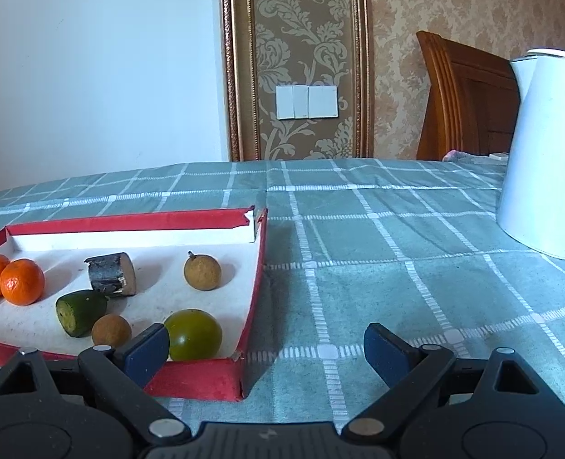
depth to point <160, 265> - 292 mm
distance between point <130, 15> and point <530, 91> - 880 mm
point <262, 222> camera depth - 302 mm
point <317, 368> distance from viewpoint - 188 mm
point <376, 87> range from camera - 957 mm
point <530, 91> depth estimate - 286 mm
